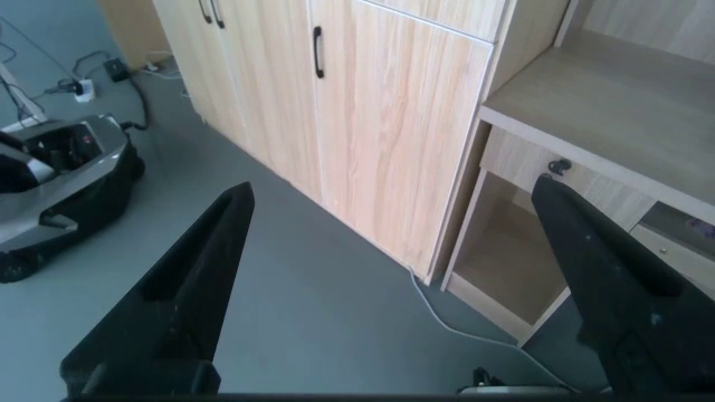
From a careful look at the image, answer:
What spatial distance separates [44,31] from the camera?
2019 mm

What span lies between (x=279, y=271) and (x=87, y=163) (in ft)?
2.36

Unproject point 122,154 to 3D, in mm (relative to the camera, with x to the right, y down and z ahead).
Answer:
(-782, -189, 1206)

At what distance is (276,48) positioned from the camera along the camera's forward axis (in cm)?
94.1

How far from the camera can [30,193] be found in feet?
3.63

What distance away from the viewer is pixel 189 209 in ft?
4.26

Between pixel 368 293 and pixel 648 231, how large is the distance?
72.0 cm

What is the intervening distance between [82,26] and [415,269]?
7.686ft

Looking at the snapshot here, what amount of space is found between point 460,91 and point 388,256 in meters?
0.65

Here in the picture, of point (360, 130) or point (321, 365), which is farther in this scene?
point (321, 365)

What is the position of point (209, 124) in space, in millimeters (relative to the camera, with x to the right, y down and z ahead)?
(-644, -377, 1582)

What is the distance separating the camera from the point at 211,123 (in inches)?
58.25

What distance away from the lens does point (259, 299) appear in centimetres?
109.9

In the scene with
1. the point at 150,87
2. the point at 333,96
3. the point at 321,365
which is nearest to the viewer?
the point at 333,96

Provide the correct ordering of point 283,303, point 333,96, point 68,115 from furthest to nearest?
point 68,115 → point 283,303 → point 333,96

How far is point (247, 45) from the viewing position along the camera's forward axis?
1.02m

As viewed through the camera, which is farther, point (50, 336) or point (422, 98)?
point (50, 336)

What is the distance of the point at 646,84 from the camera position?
0.71 m

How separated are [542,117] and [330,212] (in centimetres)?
76.3

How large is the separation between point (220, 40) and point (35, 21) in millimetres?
1855

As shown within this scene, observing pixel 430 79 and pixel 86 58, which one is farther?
pixel 86 58

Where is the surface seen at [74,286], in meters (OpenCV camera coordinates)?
(-0.866, 0.230, 1.112)

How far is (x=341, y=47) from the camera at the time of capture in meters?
0.80
